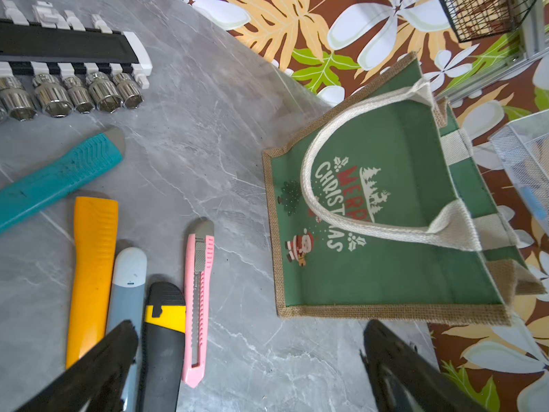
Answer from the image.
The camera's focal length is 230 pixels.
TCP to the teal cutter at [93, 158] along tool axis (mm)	157
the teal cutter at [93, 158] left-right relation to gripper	left
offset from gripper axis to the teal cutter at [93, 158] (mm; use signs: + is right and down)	(-151, -24)
